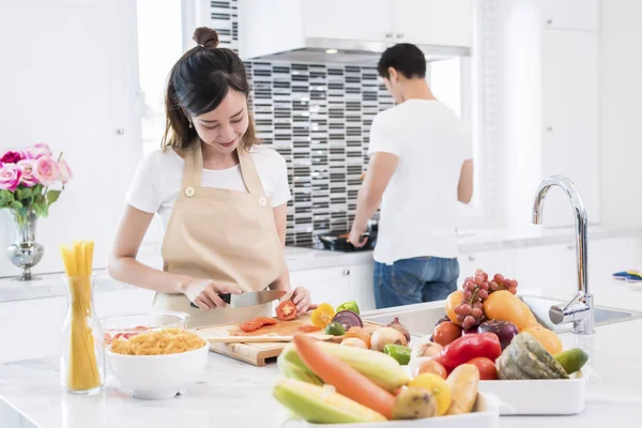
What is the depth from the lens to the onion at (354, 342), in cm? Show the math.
Edge pixels: (340, 342), (368, 346)
Actual size across the view ≈ 5.7 cm
Size in pixels = √((368 - 340)² + (346 - 342)²) = 28 px
Focal length ≈ 860 px
Distance = focal length · actual size / size in pixels = 860 · 5.7 / 28 = 175.1 cm
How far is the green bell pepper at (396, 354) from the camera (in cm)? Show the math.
Edge pixels: (383, 351), (411, 351)
Actual size across the view ≈ 5.4 cm
Size in pixels = 411 - 383 = 28 px
Distance = focal length · actual size / size in pixels = 860 · 5.4 / 28 = 165.9 cm
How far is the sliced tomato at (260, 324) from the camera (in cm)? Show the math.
Edge pixels: (239, 329), (274, 318)
Actual size across the view ≈ 8.8 cm
Size in pixels = √((274 - 239)² + (329 - 318)²) = 37 px
Distance = focal length · actual size / size in pixels = 860 · 8.8 / 37 = 204.5 cm
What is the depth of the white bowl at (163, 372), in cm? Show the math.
Edge pixels: (107, 364), (207, 361)
Actual size across the view ≈ 18.1 cm
Size in pixels = √((207 - 107)² + (364 - 361)²) = 100 px
Distance = focal length · actual size / size in pixels = 860 · 18.1 / 100 = 155.7 cm
